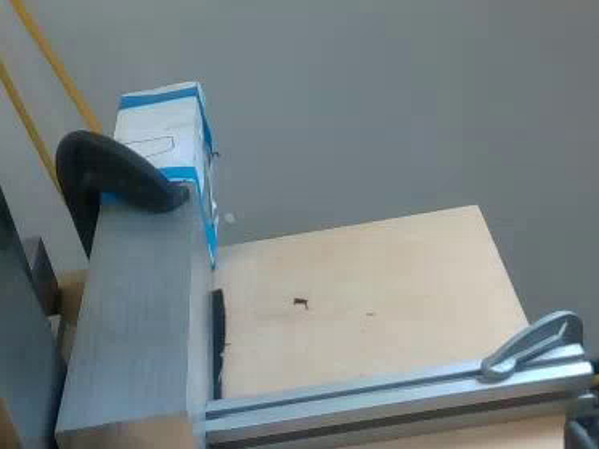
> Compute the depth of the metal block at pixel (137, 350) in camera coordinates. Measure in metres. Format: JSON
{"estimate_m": 0.597}
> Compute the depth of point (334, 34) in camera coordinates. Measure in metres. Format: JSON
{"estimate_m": 1.200}
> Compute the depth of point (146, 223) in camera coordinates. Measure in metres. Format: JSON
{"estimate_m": 0.734}
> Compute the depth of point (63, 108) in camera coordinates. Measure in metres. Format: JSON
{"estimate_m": 1.208}
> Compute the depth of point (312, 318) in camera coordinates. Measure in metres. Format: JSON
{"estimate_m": 0.732}
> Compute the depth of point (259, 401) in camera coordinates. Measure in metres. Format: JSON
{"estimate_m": 0.613}
